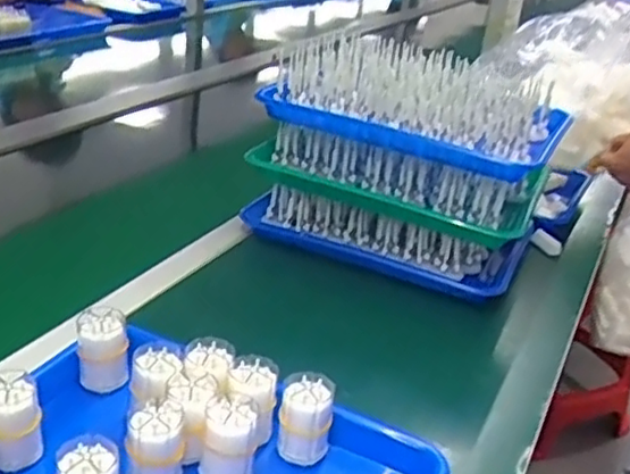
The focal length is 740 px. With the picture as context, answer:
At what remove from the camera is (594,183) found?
3.931ft

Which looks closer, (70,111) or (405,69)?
(405,69)

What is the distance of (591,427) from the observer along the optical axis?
1.88 meters

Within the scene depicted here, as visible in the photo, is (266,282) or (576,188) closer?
(266,282)

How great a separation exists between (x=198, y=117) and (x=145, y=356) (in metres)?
2.12

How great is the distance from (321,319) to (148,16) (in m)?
1.59

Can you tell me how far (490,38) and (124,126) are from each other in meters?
1.30

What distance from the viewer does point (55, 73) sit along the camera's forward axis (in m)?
2.41

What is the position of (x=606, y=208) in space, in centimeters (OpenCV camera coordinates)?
(45.6, -4.4, 117.3)

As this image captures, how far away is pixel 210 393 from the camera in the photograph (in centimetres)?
54.4

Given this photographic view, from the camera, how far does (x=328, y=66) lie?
89.8 centimetres

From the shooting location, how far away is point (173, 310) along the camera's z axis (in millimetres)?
1005

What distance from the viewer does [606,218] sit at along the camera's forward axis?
3.839 ft

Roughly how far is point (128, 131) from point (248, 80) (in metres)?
0.49

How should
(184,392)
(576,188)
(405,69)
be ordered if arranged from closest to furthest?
(184,392) → (405,69) → (576,188)

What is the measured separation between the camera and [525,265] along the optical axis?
3.233 ft

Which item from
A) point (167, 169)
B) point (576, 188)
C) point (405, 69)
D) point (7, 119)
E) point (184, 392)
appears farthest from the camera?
point (7, 119)

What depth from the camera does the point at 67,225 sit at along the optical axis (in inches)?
69.37

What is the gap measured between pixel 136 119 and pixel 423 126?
194.8 centimetres

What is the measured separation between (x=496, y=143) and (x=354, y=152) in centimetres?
17.1

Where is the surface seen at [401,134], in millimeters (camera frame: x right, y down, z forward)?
(92, -109, 800)

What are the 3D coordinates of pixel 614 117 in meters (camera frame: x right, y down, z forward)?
(0.435, -0.173, 1.092)

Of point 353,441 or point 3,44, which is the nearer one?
point 353,441
